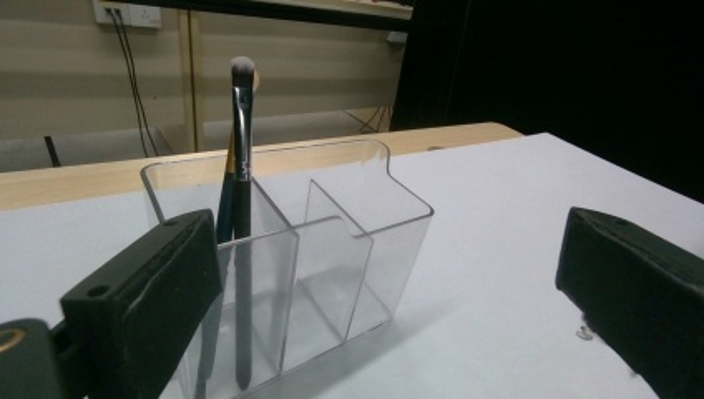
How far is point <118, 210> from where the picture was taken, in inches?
Depth: 10.8 inches.
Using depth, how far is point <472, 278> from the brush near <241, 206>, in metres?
They're about 0.200 metres apart.
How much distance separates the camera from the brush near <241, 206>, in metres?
Depth: 0.161 metres.
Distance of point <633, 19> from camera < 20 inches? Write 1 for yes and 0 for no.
0
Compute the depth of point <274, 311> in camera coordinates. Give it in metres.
I'd estimate 0.155 metres.
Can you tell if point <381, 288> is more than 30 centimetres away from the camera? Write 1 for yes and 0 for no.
0
